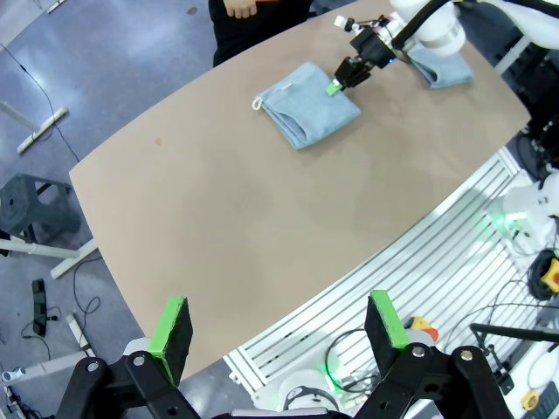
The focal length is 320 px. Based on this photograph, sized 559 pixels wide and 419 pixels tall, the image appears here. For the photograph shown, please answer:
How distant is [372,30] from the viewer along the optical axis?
57.0 cm

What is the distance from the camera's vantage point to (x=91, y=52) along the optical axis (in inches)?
72.92

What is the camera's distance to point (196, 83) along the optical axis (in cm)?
74.3

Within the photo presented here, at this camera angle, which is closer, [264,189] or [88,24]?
[264,189]

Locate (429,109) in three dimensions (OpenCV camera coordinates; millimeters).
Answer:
(382, -270, 712)

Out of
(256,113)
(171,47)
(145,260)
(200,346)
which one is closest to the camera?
(200,346)

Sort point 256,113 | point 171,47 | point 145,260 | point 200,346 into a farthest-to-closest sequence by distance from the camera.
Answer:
point 171,47 > point 256,113 > point 145,260 > point 200,346

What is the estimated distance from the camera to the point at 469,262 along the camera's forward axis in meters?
0.77

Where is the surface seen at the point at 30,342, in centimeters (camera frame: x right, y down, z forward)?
(-160.2, 81.9, 146.9)

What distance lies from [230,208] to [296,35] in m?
0.51

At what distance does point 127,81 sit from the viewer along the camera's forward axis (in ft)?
5.82

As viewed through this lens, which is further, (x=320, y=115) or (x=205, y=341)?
(x=320, y=115)

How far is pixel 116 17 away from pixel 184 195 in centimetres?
221.9

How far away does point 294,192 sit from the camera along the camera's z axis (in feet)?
2.23

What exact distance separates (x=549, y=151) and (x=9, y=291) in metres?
3.78

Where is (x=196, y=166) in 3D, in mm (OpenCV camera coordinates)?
(-187, -112, 698)

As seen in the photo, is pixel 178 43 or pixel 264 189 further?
pixel 178 43

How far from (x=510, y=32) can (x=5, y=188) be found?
12.115ft

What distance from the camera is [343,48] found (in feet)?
2.47

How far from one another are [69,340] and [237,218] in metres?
1.56

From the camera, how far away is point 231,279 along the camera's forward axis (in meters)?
0.65

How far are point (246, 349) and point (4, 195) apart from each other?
1.51m

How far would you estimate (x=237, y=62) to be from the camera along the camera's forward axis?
75.2 centimetres
